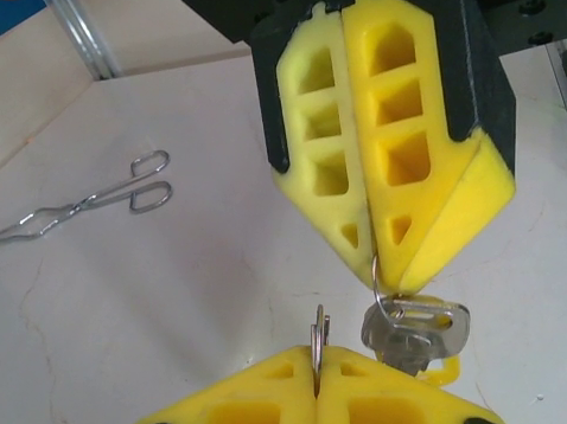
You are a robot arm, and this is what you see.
<question>Which one is closer up, the spot at 316,365 or the spot at 301,188?</question>
<answer>the spot at 316,365</answer>
<question>Please tell me the depth of the spot at 10,113 as seen from the camera.</question>
<answer>28.7 inches</answer>
<question>In terms of distance to the camera, which is greater: the spot at 382,13 or the spot at 163,256?</question>
<answer>the spot at 163,256</answer>
